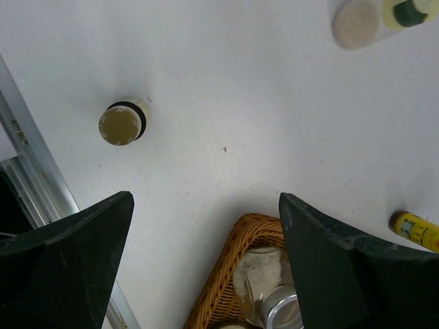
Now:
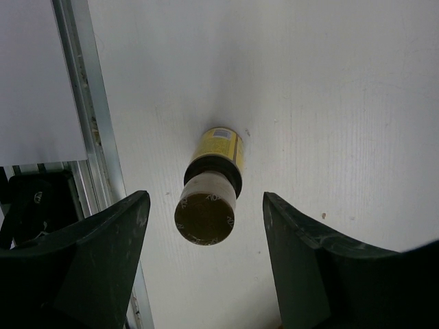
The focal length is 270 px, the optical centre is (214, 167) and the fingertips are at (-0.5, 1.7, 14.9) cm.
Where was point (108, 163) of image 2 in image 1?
[38, 157]
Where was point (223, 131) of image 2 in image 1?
[129, 99]
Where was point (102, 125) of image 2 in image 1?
[24, 123]
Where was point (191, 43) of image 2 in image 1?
[84, 38]
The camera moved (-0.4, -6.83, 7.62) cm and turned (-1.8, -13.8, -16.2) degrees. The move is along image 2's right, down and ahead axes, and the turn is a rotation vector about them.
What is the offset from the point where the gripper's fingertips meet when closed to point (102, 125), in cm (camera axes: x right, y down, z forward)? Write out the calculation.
Same point in image 1: (24, 123)
Lens distortion: small
Corrected for the turn = (24, 123) rotated by (1.8, 13.8, 16.2) degrees = (125, 83)
Disparity in y = 83 − 125 = -42 px
Pixels from centre = 83 − 167 = -84 px
Depth = (focal length × move down − pixels from centre × move ahead) ÷ disparity = (270 × (-6.83) − (-84) × 7.62) ÷ (-42) = (-1844.1 − (-640.08)) ÷ (-42) = -1204.02 ÷ (-42) = 28.7 cm
Right of the camera = (x − centre x) × depth ÷ focal length = (102 − 214) × 28.7 ÷ 270 = -11.9 cm
Down from the camera = (y − centre y) × depth ÷ focal length = (125 − 167) × 28.7 ÷ 270 = -4.5 cm
From the fingertips = (right, down, depth) − fingertips = (-11.9, -4.5, 28.7) − (-0.5, 1.7, 14.9) = (-11.4, -6.2, 13.8) cm
If I closed now, would that point be between the fingertips? no
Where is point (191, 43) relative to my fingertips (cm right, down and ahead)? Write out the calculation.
Same point in image 1: (84, 38)
Lens distortion: small
Corrected for the turn = (84, 38) rotated by (1.8, 13.8, 16.2) degrees = (194, 15)
Disparity in y = 15 − 43 = -28 px
Pixels from centre = 15 − 167 = -152 px
Depth = (focal length × move down − pixels from centre × move ahead) ÷ disparity = (270 × (-6.83) − (-152) × 7.62) ÷ (-28) = (-1844.1 − (-1158.24)) ÷ (-28) = -685.86 ÷ (-28) = 24.5 cm
Right of the camera = (x − centre x) × depth ÷ focal length = (191 − 214) × 24.5 ÷ 270 = -2.1 cm
Down from the camera = (y − centre y) × depth ÷ focal length = (43 − 167) × 24.5 ÷ 270 = -11.3 cm
From the fingertips = (right, down, depth) − fingertips = (-2.1, -11.3, 24.5) − (-0.5, 1.7, 14.9) = (-1.6, -13.0, 9.6) cm
If I closed now, would that point be between the fingertips? no
